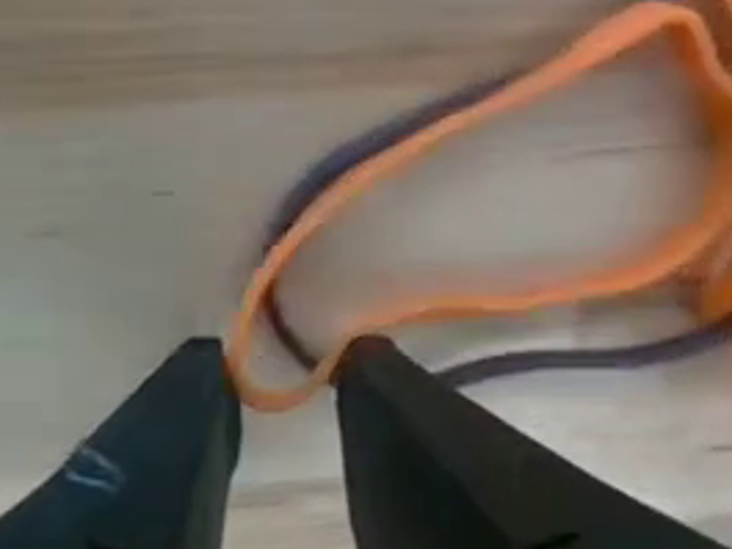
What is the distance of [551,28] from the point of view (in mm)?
113

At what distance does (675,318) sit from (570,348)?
0.053 ft

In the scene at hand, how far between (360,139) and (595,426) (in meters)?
0.06

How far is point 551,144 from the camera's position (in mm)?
119

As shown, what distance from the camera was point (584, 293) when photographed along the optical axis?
0.13 metres

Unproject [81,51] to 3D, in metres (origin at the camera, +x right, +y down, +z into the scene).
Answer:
(-0.031, -0.024, 0.094)

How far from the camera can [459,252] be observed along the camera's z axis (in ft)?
0.40

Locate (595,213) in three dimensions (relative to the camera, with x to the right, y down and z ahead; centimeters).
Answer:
(3.0, -0.8, 12.6)

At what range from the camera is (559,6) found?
11.2 centimetres

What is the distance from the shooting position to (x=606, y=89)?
0.390ft

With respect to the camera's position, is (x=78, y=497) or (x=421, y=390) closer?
(x=78, y=497)

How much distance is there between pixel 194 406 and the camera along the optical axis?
83mm

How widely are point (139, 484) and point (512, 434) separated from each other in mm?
33

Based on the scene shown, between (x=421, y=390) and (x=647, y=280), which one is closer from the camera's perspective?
(x=421, y=390)

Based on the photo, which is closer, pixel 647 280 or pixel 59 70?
pixel 59 70

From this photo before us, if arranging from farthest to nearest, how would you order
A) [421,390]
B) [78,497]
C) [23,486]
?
[23,486] → [421,390] → [78,497]

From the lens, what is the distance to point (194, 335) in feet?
0.37

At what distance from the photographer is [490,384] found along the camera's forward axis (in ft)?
0.43

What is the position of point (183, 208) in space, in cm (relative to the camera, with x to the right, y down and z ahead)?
(-2.2, -0.8, 10.5)

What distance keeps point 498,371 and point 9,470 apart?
2.66 inches

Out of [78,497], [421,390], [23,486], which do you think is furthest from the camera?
[23,486]

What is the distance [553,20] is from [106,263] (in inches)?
2.41
